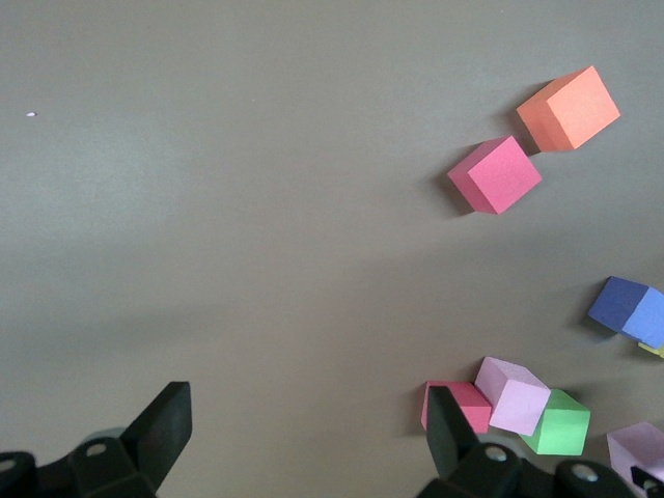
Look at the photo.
What is the true 3D distance from the surface at (x=605, y=220) to the surface at (x=471, y=291)?
A. 46.2 cm B. 29.8 cm C. 19.2 cm
C
Calculate the distance from the surface at (x=211, y=270) to the surface at (x=308, y=184).
A. 10.5 cm B. 15.3 cm C. 22.2 cm
B
If I'm looking through this camera, how far away is the surface at (x=471, y=291)?
A. 50.8 cm B. 31.4 cm
A
Is the surface at (x=625, y=85) at less than 30 cm from the camera?
A. No B. Yes
A
